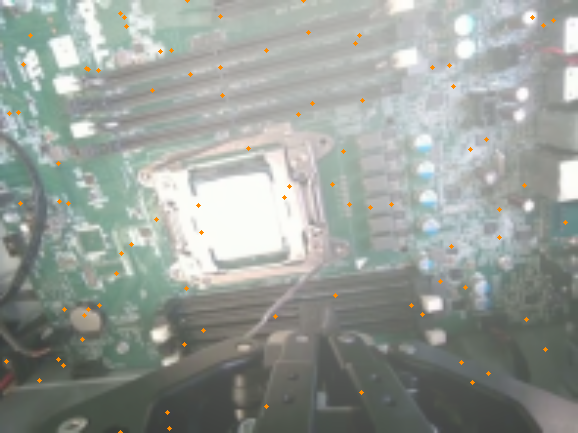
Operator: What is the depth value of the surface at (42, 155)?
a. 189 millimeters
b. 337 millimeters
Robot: a.
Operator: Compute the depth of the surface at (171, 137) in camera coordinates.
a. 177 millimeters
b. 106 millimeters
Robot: a.
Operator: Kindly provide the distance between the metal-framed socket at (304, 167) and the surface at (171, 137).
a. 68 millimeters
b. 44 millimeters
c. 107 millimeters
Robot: a.
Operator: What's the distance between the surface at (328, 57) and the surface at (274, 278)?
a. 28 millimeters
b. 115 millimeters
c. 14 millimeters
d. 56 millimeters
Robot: b.
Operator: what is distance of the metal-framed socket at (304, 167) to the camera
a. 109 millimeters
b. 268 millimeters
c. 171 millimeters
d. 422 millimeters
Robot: c.
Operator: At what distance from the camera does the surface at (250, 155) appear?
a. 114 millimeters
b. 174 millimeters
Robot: b.
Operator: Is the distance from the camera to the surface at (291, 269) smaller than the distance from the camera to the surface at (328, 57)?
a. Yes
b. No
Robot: b.
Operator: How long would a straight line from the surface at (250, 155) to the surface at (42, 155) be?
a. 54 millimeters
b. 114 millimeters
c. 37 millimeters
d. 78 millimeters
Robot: b.
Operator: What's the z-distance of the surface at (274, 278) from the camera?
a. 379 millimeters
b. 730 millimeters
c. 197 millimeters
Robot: c.
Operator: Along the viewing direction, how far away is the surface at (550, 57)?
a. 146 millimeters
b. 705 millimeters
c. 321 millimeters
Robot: a.
